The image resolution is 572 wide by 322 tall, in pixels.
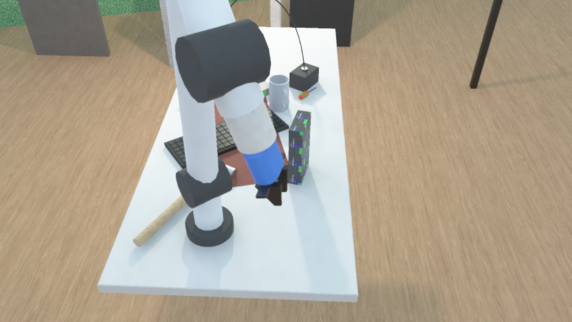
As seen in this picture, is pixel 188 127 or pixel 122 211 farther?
pixel 122 211

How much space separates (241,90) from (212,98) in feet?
0.13

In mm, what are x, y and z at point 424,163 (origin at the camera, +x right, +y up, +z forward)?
(798, -13, 2830)

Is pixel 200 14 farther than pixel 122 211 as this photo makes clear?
No

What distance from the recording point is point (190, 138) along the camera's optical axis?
3.194ft

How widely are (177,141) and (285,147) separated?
318 mm

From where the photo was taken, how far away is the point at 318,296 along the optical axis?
3.508 ft

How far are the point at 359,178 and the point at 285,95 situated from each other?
1.30 metres

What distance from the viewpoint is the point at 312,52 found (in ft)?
6.30

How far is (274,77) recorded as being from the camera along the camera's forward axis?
1.58 m

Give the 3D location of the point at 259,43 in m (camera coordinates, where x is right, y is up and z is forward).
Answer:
(-0.034, 0.151, 0.631)

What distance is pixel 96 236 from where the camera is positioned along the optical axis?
2.38 m

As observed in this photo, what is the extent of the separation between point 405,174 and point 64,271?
5.934 feet

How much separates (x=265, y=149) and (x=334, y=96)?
1.00 m

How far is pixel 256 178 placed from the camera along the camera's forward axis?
735 millimetres

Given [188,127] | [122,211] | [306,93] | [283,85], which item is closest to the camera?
[188,127]

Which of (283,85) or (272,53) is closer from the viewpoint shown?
(283,85)

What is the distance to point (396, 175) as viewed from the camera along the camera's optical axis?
2.75m

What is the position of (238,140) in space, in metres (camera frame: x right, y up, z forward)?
(-0.068, 0.029, 0.699)

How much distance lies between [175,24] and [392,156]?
2228 millimetres

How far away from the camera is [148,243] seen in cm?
116.6

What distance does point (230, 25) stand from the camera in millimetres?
636

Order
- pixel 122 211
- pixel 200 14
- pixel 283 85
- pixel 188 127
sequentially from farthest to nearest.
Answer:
pixel 122 211
pixel 283 85
pixel 188 127
pixel 200 14
